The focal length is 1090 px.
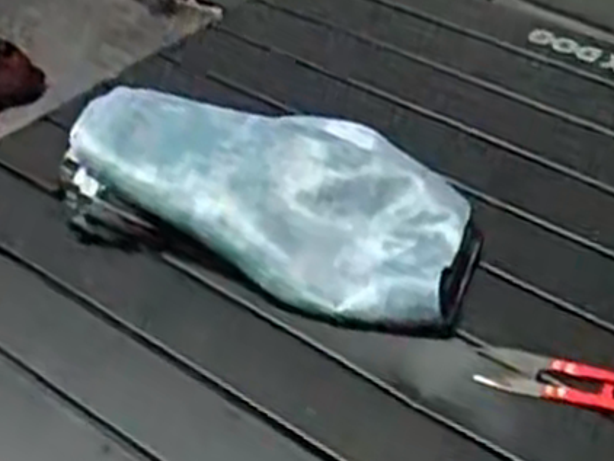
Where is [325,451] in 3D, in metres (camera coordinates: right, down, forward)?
(0.010, 0.117, 0.569)

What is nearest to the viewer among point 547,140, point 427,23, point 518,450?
point 518,450

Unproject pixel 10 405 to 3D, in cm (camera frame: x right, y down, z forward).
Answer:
(-16.4, 9.7, 60.2)

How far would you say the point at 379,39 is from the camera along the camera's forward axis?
0.88 metres

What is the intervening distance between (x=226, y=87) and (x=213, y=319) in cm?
25.9

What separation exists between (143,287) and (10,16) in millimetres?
1337

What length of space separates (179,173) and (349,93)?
7.61 inches

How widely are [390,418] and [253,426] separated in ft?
0.25

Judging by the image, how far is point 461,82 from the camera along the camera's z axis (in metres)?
0.84

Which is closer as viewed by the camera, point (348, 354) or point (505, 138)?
point (348, 354)

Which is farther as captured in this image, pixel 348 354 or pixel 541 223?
pixel 541 223

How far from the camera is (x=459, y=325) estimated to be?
0.63 m

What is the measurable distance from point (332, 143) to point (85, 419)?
9.23 inches

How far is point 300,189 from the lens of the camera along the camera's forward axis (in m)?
0.67

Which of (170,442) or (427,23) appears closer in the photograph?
(170,442)

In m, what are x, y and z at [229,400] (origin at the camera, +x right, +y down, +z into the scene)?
(-0.043, 0.094, 0.597)

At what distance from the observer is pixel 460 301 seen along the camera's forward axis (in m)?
0.64

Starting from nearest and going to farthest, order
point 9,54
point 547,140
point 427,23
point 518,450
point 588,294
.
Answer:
point 518,450 < point 588,294 < point 547,140 < point 427,23 < point 9,54

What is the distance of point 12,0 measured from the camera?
1863 millimetres

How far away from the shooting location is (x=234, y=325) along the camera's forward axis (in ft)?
2.13

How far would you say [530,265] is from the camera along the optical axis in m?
0.67

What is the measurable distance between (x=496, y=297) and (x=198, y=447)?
0.665 ft

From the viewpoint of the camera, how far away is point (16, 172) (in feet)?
2.52
